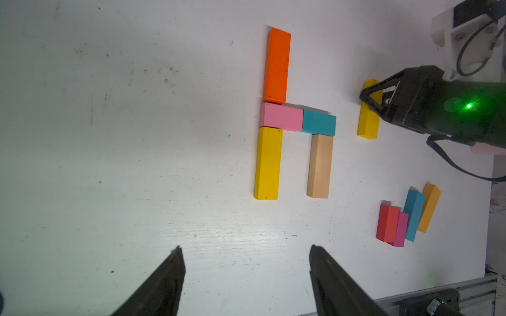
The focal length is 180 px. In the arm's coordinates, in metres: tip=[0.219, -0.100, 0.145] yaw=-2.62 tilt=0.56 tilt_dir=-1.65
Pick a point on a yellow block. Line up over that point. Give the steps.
Yellow block: at (269, 135)
Going straight down, the gripper lands at: (214, 196)
Gap right in the picture ≈ 0.069 m
Gap up in the picture ≈ 0.072 m
Picture right, in the arm's axes = (cos(yaw), sin(yaw)) = (cos(-2.62), sin(-2.62)) = (-0.867, -0.498)
Picture up, in the arm's axes = (-sin(yaw), cos(yaw)) = (0.498, -0.867)
Move = gap right × picture right + gap up × picture up = 0.069 × (-0.867, -0.498) + 0.072 × (0.498, -0.867) = (-0.024, -0.097) m
New position = tip + move = (0.219, -0.100) + (-0.024, -0.097) = (0.195, -0.197) m
Distance to move = √((-0.024)² + (-0.097)²) = 0.100 m
Lined up before moving (within 0.02 m)? 0.100 ≥ 0.02, so no
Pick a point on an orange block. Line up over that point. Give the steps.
Orange block: at (278, 40)
Going straight down, the gripper lands at: (214, 196)
Gap right in the picture ≈ 0.081 m
Gap up in the picture ≈ 0.190 m
Picture right, in the arm's axes = (cos(yaw), sin(yaw)) = (cos(-2.62), sin(-2.62)) = (-0.867, -0.498)
Picture up, in the arm's axes = (-sin(yaw), cos(yaw)) = (0.498, -0.867)
Move = gap right × picture right + gap up × picture up = 0.081 × (-0.867, -0.498) + 0.190 × (0.498, -0.867) = (0.024, -0.205) m
New position = tip + move = (0.219, -0.100) + (0.024, -0.205) = (0.243, -0.305) m
Distance to move = √(0.024² + (-0.205)²) = 0.206 m
Lined up before moving (within 0.02 m)? 0.206 ≥ 0.02, so no
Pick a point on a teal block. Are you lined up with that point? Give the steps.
Teal block: at (319, 123)
Going straight down, the gripper lands at: (214, 196)
Gap right in the picture ≈ 0.147 m
Gap up in the picture ≈ 0.091 m
Picture right, in the arm's axes = (cos(yaw), sin(yaw)) = (cos(-2.62), sin(-2.62)) = (-0.867, -0.498)
Picture up, in the arm's axes = (-sin(yaw), cos(yaw)) = (0.498, -0.867)
Move = gap right × picture right + gap up × picture up = 0.147 × (-0.867, -0.498) + 0.091 × (0.498, -0.867) = (-0.082, -0.152) m
New position = tip + move = (0.219, -0.100) + (-0.082, -0.152) = (0.137, -0.252) m
Distance to move = √((-0.082)² + (-0.152)²) = 0.173 m
Lined up (within 0.02 m)? 0.173 ≥ 0.02, so no
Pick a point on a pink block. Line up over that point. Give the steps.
Pink block: at (278, 116)
Going straight down, the gripper lands at: (214, 196)
Gap right in the picture ≈ 0.080 m
Gap up in the picture ≈ 0.096 m
Picture right, in the arm's axes = (cos(yaw), sin(yaw)) = (cos(-2.62), sin(-2.62)) = (-0.867, -0.498)
Picture up, in the arm's axes = (-sin(yaw), cos(yaw)) = (0.498, -0.867)
Move = gap right × picture right + gap up × picture up = 0.080 × (-0.867, -0.498) + 0.096 × (0.498, -0.867) = (-0.022, -0.123) m
New position = tip + move = (0.219, -0.100) + (-0.022, -0.123) = (0.197, -0.223) m
Distance to move = √((-0.022)² + (-0.123)²) = 0.125 m
Lined up before moving (within 0.02 m)? 0.125 ≥ 0.02, so no
